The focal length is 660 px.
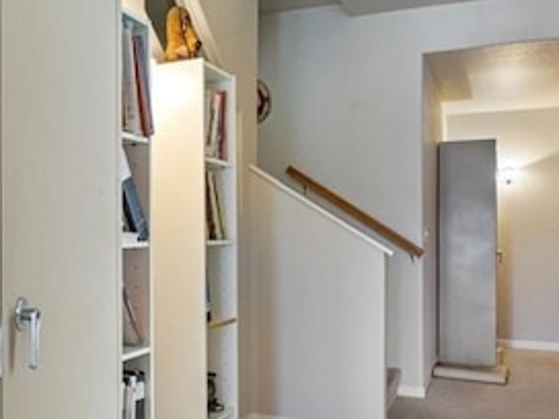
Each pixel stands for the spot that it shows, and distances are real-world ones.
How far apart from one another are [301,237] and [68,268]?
252 centimetres

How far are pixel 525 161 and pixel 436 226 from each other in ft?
6.29

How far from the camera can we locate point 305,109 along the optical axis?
478cm

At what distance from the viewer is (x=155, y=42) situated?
250 centimetres

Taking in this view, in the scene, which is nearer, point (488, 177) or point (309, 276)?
point (309, 276)

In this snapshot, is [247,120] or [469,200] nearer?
[247,120]

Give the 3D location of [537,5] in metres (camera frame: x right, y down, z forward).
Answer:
(1.52, -1.23, 4.43)

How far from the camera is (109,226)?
1.28m

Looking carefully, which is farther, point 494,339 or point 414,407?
point 494,339

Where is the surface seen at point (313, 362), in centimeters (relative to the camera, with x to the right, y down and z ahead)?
(17, 82, 356)

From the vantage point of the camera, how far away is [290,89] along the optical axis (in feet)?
15.8

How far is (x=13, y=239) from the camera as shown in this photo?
98 cm

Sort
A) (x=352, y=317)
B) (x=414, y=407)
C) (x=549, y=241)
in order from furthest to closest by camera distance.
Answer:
(x=549, y=241)
(x=414, y=407)
(x=352, y=317)

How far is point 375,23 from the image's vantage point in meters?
4.67

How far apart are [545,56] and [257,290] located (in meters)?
2.64

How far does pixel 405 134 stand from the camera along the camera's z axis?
4.55m

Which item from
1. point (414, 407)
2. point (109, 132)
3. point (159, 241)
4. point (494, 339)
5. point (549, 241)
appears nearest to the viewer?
point (109, 132)

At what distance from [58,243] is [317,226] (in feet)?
8.31

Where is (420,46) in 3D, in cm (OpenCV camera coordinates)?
(87, -105, 457)

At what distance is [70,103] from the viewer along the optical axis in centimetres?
116

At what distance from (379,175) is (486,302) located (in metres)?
1.46

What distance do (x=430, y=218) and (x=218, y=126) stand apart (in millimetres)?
2885

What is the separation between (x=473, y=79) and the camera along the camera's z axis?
5.50m
